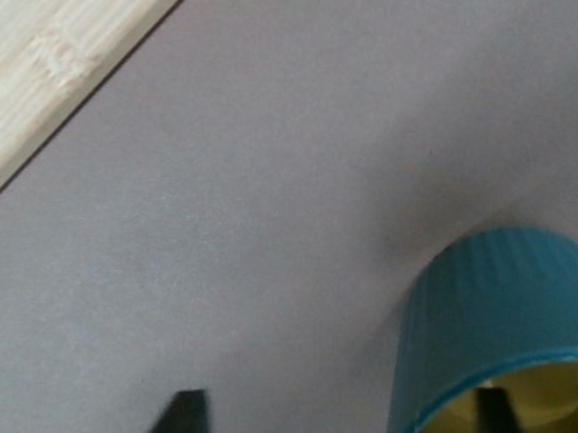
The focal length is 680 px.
> Which has the larger depth value, the cup at <521, 326> or the spot at <408, 75>?
the spot at <408, 75>
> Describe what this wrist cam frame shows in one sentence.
A teal cup with a yellowish inside is partly in view at the lower right on a plain grey surface, with a light wooden piece in the top left corner and dark gripper tips at the bottom edge.
> 4 inches: is the spot at <437, 66> farther than that from the camera?
yep
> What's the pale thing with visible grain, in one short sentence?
It's a piece of light wood, possibly a board, with only its edge in view.
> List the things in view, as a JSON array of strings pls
["teal cup", "light wooden piece", "grey surface", "dark gripper tips"]
